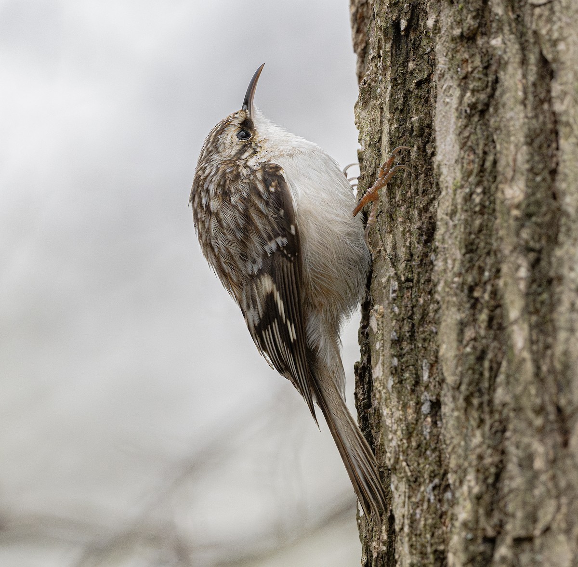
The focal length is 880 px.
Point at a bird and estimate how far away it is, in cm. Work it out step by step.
Location: (289, 261)
Opposite edges: (255, 74), (376, 521)
Span in the image = sqrt((376 - 255)^2 + (521 - 74)^2) = 463 px
Real span: about 12.0 cm
Distance = focal length * real span / span in the image = 880 * 12.0 / 463 = 22.8 cm
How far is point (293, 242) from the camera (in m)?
0.22
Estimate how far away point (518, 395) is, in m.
0.15
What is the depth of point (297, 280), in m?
0.22
